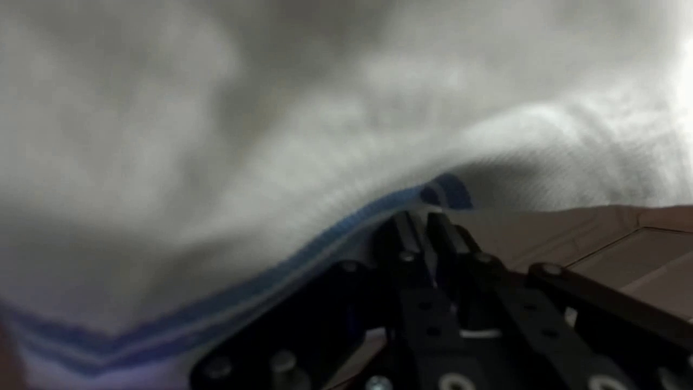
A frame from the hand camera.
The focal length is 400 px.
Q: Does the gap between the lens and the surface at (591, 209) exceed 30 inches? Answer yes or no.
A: No
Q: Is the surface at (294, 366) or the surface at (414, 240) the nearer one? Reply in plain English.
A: Of the surface at (414, 240) and the surface at (294, 366), the one nearer the lens is the surface at (294, 366).
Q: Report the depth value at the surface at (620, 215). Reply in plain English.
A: The range from the camera to the surface at (620, 215) is 13.7 inches.
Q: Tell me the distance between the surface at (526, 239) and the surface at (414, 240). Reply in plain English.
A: A straight line from the surface at (526, 239) to the surface at (414, 240) would be 9.5 inches long.
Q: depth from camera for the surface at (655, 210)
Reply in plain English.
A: The z-distance from the camera to the surface at (655, 210) is 13.2 inches.
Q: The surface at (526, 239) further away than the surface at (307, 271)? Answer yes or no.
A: Yes
